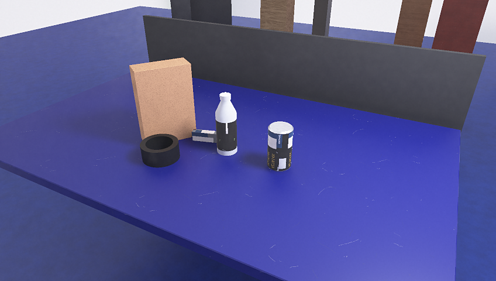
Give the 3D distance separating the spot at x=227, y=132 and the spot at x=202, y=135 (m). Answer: 0.129 metres.
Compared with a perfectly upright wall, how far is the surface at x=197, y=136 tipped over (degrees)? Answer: 0°.
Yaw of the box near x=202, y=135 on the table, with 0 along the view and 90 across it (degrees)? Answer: 79°.
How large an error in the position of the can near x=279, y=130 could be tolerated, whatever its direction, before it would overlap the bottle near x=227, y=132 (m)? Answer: 0.105 metres.
